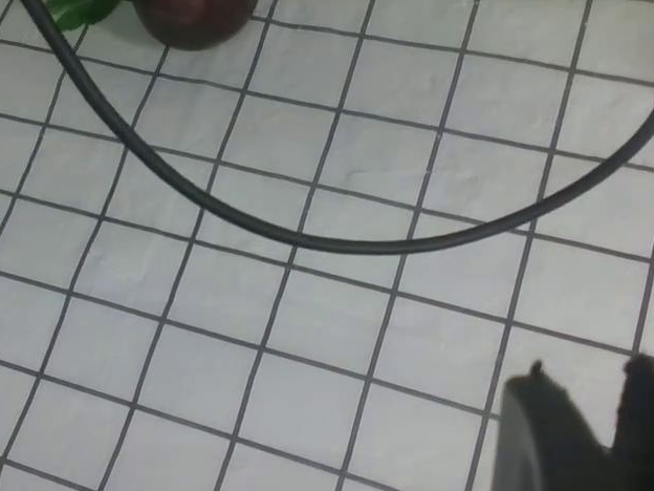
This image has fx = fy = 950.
Tell me the distance from the viewpoint to the spot at x=120, y=337. (Unit: millimeters) No need to be exact. Answer in JSON. -> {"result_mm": 426}
What's the depth of the spot at x=149, y=33 in this frame? (Unit: millimeters) No need to be exact. Answer in JSON. -> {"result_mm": 455}
Can you tell how far the table located at x=258, y=293 is from the camera? (Unit: millimeters) No need to be exact. Answer in JSON. -> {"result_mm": 424}
Depth of the spot at x=206, y=83 from the viewer? (Unit: millimeters) No need to be exact. Answer in JSON. -> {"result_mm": 463}
